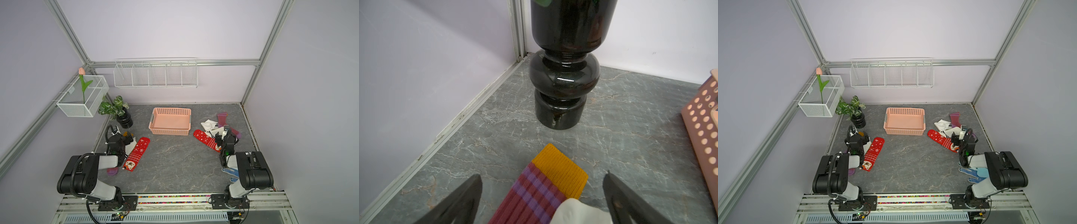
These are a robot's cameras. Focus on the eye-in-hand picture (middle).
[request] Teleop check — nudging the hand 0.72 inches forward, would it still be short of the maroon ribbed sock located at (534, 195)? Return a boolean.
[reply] true
